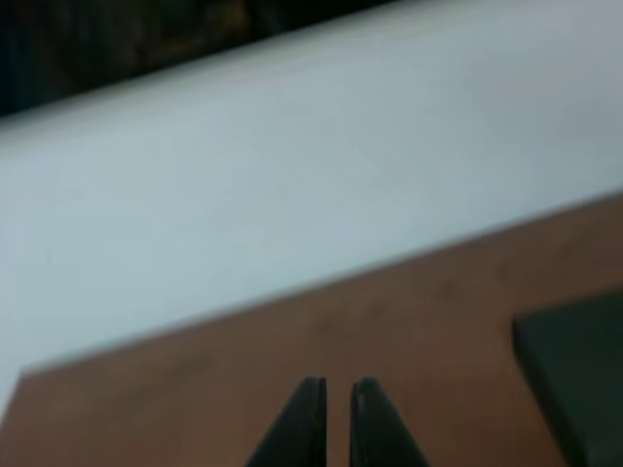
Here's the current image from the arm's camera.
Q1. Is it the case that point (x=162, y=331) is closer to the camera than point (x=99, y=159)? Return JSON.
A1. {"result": false}

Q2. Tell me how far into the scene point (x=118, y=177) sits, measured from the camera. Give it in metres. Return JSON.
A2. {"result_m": 0.773}

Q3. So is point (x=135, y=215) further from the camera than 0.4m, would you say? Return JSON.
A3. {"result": true}

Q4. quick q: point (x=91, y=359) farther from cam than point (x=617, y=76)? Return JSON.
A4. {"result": true}

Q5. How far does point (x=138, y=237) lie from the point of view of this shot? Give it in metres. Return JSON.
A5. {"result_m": 0.827}

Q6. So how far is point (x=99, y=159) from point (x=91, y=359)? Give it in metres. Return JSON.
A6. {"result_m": 0.356}

